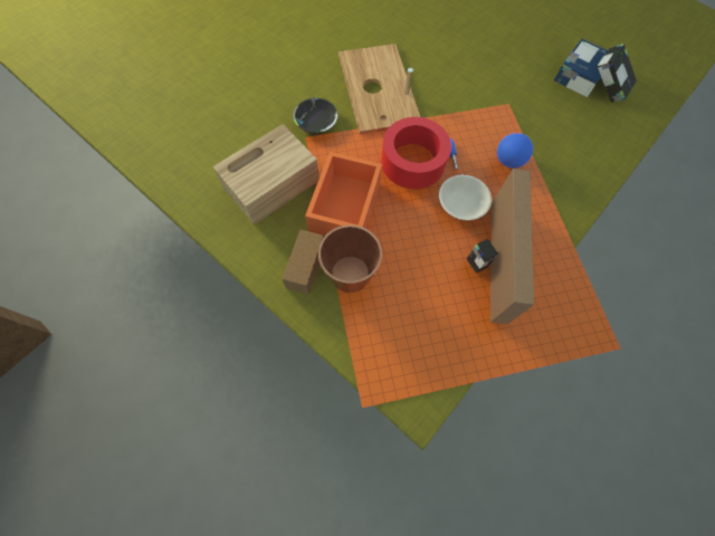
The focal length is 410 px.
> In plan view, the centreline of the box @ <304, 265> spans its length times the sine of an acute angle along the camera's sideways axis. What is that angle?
13 degrees
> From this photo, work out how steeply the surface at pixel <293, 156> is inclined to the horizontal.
0 degrees
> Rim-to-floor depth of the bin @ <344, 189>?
2 inches
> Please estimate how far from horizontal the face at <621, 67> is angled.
42 degrees
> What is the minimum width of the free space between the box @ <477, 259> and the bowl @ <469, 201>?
2 inches
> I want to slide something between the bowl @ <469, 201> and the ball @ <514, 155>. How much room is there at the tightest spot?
2 inches
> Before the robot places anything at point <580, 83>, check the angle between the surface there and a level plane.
90 degrees
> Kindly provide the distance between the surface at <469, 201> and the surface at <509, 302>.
8 inches
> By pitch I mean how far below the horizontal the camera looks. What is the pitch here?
68 degrees
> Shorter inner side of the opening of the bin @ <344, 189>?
3 inches
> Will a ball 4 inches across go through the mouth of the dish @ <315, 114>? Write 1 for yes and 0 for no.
0
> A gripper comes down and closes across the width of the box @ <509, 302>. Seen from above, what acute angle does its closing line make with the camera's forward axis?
82 degrees
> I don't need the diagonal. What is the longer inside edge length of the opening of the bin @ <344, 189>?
4 inches
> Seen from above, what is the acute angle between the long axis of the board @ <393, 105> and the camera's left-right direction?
78 degrees
